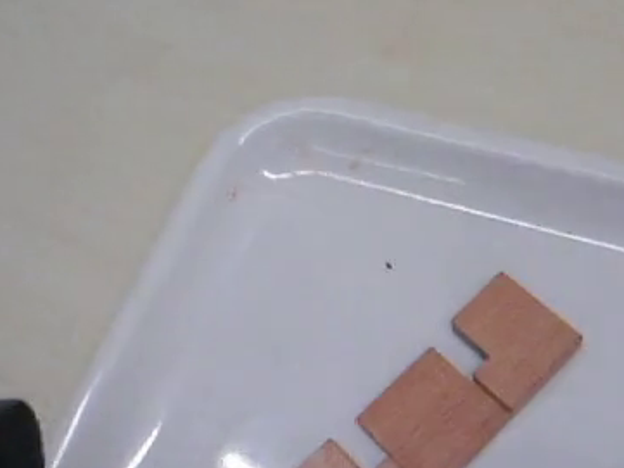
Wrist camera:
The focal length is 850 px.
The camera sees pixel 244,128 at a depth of 25.0 cm.
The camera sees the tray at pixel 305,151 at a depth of 24.1 cm.
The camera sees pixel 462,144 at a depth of 23.0 cm.
